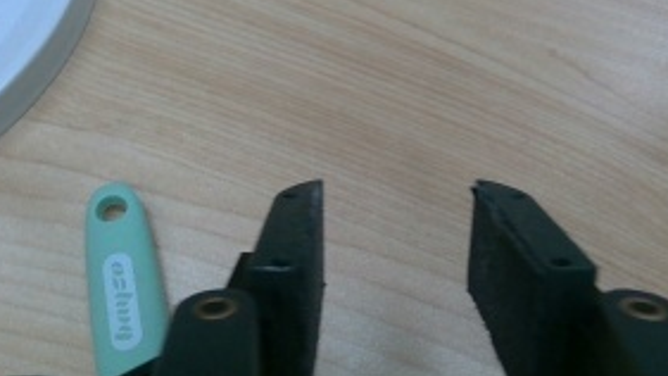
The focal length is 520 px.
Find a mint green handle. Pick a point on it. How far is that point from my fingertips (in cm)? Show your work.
Where the fingertips would meet: at (396, 229), depth ~ 11.2 cm
Mint green handle: at (124, 286), depth ~ 12.6 cm
Forward = object depth - fingertip depth = 12.6 - 11.2 = 1.4 cm
Right of the fingertips ~ -6.5 cm
Down from the fingertips ~ 1.5 cm
Distance = sqrt(forward**2 + right**2 + down**2) = sqrt(1.4**2 + (-6.5)**2 + 1.5**2) = 6.8 cm
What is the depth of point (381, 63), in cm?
17.5
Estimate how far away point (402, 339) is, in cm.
13.4
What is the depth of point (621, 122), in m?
0.175
